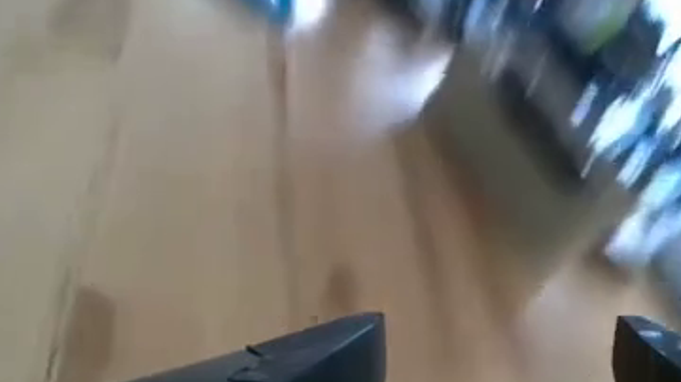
### How far does the point at x=347, y=210 lie from the point of view of this shot? Roughly is fine. Don't use digits.
Thirty-six centimetres

### What's the depth to the point at x=229, y=246? Roughly is fine. Don't use digits.
Twenty-seven centimetres

### the point at x=653, y=280 further than 30 centimetres from cam
Yes

### Not the pixel distance, the real one: how far is the point at x=653, y=280 from the point at x=420, y=269? Roughly is fine. Don't use digits.
Forty-six centimetres

### the depth at the point at x=543, y=297? Roughly is fine. Don't use digits.
Forty-six centimetres

### distance from camera to the point at x=420, y=269? Roughly is fine. Don't use digits.
Thirty-seven centimetres

### Farther one, the point at x=97, y=275 or the point at x=328, y=163?
The point at x=328, y=163

### Measure the straight-line distance from the point at x=328, y=163 to the point at x=229, y=246. Roughly is fine. Don't use digits.
Twelve centimetres

